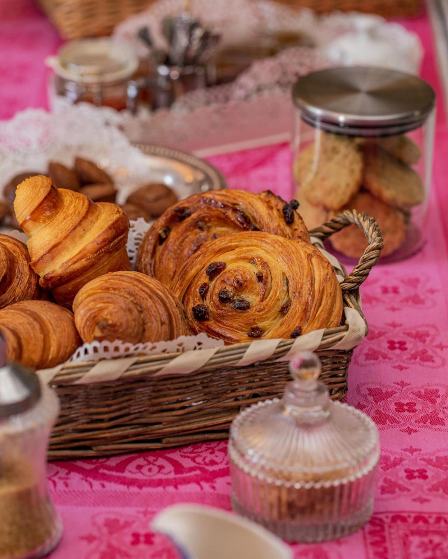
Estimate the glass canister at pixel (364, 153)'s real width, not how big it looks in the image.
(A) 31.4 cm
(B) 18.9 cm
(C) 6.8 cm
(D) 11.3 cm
(D) 11.3 cm
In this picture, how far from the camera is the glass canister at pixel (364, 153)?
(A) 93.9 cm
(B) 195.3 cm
(A) 93.9 cm
